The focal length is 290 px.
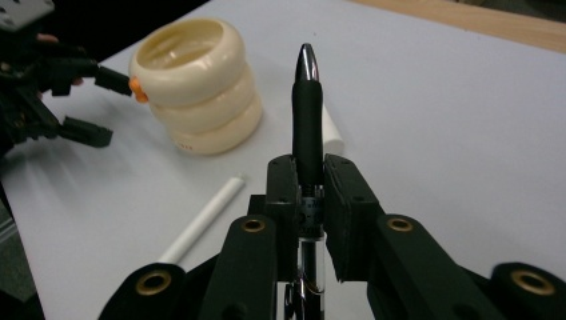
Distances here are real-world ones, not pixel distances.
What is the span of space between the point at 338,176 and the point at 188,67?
0.182 meters

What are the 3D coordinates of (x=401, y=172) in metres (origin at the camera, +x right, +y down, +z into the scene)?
(0.100, 0.011, 0.245)

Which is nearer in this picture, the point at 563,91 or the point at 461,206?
the point at 461,206

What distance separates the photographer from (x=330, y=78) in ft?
1.102

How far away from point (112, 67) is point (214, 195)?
1.035 ft

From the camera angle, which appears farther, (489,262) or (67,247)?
(67,247)

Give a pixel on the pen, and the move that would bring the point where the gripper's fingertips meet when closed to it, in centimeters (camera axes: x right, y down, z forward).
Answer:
[307, 114], offset (-0.1, -2.1, -2.3)

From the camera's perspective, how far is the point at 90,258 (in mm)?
247

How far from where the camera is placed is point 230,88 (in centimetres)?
24.8

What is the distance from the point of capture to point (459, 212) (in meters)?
0.216

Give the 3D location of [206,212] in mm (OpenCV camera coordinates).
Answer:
(-64, 44, 243)

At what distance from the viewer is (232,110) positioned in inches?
10.18

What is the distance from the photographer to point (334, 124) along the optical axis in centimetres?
29.1

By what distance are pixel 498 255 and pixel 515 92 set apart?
0.171 metres

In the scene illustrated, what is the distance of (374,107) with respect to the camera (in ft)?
0.970

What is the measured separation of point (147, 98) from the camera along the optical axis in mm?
239

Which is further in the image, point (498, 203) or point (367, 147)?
point (367, 147)

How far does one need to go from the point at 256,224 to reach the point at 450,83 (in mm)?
307
